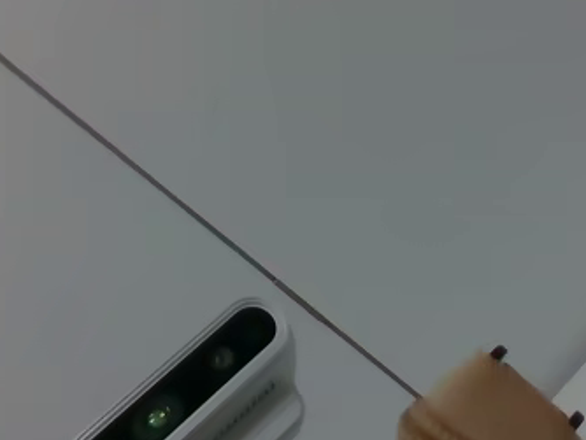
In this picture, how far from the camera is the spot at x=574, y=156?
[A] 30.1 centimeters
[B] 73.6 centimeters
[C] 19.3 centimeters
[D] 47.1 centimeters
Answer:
[B]
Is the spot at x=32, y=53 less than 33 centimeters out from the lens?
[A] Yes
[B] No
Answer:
[B]
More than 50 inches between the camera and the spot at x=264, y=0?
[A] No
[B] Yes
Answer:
[A]
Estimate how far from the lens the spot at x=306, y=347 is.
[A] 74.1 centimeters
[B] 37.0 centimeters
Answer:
[A]
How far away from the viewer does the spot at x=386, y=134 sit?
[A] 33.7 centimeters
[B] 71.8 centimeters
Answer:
[B]
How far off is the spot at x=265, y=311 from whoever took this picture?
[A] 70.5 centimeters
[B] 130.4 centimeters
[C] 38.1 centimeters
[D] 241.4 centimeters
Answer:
[C]
